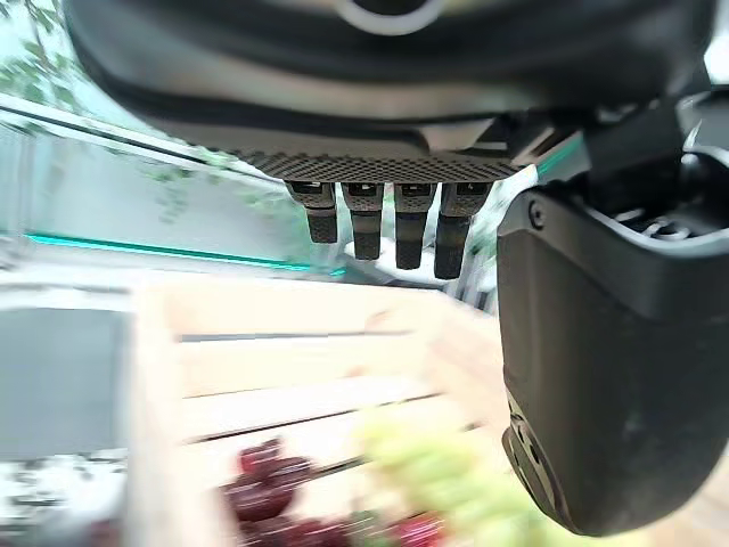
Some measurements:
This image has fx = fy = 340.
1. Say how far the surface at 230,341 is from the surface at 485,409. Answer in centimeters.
30.6 cm.
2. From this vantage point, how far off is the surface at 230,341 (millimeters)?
344 mm.
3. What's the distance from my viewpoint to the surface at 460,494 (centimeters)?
26.6 cm.
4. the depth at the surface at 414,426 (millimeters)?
320 mm.
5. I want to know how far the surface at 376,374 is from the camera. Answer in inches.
17.8 in.
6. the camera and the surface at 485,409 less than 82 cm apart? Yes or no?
Yes.
